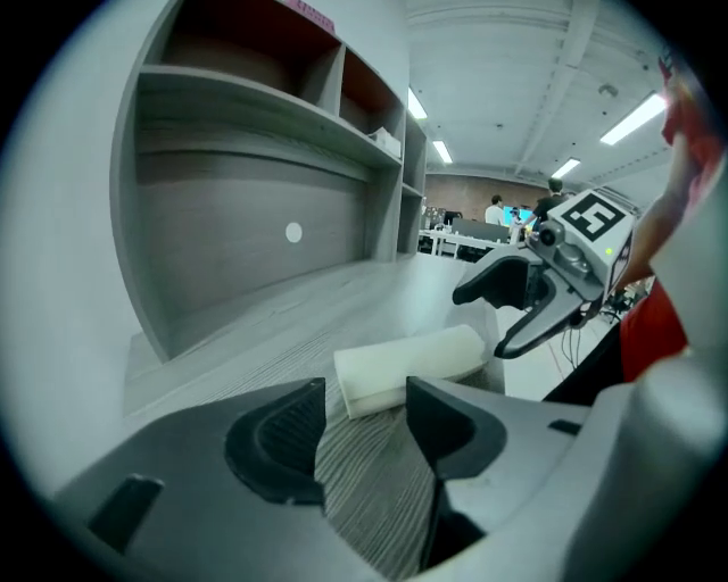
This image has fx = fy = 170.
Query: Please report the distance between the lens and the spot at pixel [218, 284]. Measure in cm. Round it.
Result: 28cm, roughly.
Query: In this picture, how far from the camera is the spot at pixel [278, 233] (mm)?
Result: That's 361mm.
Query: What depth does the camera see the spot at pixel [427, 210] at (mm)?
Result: It's about 2501mm away.
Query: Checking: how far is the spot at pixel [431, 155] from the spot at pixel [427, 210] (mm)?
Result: About 2490mm.
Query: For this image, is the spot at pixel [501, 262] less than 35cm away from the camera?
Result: yes
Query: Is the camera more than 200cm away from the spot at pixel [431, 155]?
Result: yes
